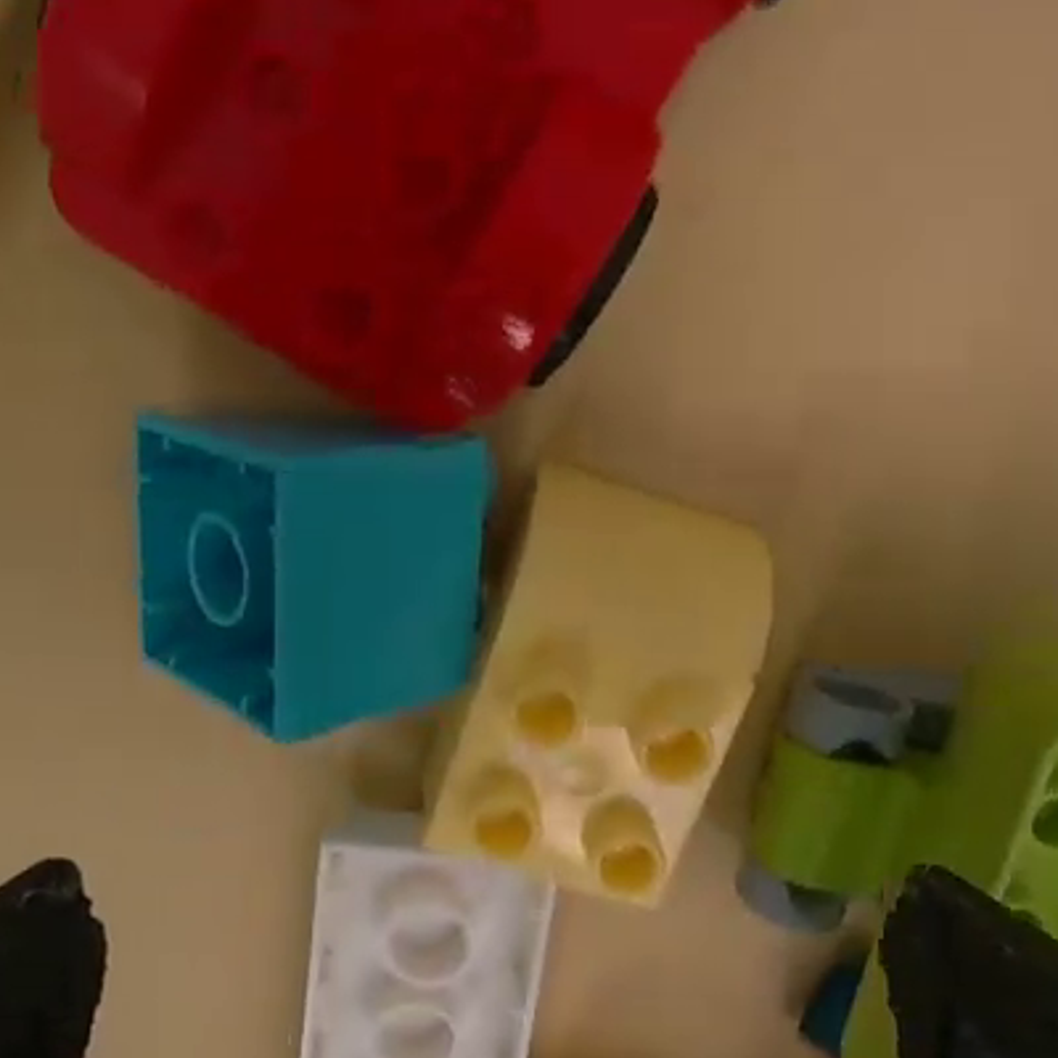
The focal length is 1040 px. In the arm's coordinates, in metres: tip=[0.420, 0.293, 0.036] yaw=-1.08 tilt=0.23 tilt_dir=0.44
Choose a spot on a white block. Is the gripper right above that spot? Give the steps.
White block: at (421, 998)
Where the gripper would land: (484, 764)
Gap right in the picture ≈ -0.008 m
Gap up in the picture ≈ -0.043 m
Picture right, in the arm's axes = (cos(yaw), sin(yaw)) = (cos(-1.08), sin(-1.08)) = (0.471, -0.882)
Picture up, in the arm's axes = (-sin(yaw), cos(yaw)) = (0.882, 0.471)
Move = gap right * picture right + gap up * picture up = -0.008 * (0.471, -0.882) + (-0.043) * (0.882, 0.471) = (-0.042, -0.013) m
Goal = tip + move = (0.420, 0.293) + (-0.042, -0.013) = (0.378, 0.280) m
Distance to move = sqrt((-0.042)^2 + (-0.013)^2) = 0.044 m
Lined up (within 0.02 m)? 0.044 >= 0.02, so no
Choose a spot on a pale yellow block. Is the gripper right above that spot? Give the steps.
Pale yellow block: at (599, 681)
Where the gripper would land: (484, 764)
Gap right in the picture ≈ 0.015 m
Gap up in the picture ≈ 0.010 m
Picture right, in the arm's axes = (cos(yaw), sin(yaw)) = (cos(-1.08), sin(-1.08)) = (0.471, -0.882)
Picture up, in the arm's axes = (-sin(yaw), cos(yaw)) = (0.882, 0.471)
Move = gap right * picture right + gap up * picture up = 0.015 * (0.471, -0.882) + 0.010 * (0.882, 0.471) = (0.016, -0.009) m
Goal = tip + move = (0.420, 0.293) + (0.016, -0.009) = (0.436, 0.284) m
Distance to move = sqrt(0.016^2 + (-0.009)^2) = 0.018 m
Lined up (within 0.02 m)? 0.018 < 0.02, so yes
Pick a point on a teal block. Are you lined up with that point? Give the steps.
Teal block: at (316, 572)
Where the gripper would land: (484, 764)
Gap right in the picture ≈ -0.017 m
Gap up in the picture ≈ 0.027 m
Picture right, in the arm's axes = (cos(yaw), sin(yaw)) = (cos(-1.08), sin(-1.08)) = (0.471, -0.882)
Picture up, in the arm's axes = (-sin(yaw), cos(yaw)) = (0.882, 0.471)
Move = gap right * picture right + gap up * picture up = -0.017 * (0.471, -0.882) + 0.027 * (0.882, 0.471) = (0.016, 0.028) m
Goal = tip + move = (0.420, 0.293) + (0.016, 0.028) = (0.436, 0.321) m
Distance to move = sqrt(0.016^2 + 0.028^2) = 0.032 m
Lined up (within 0.02 m)? 0.032 >= 0.02, so no
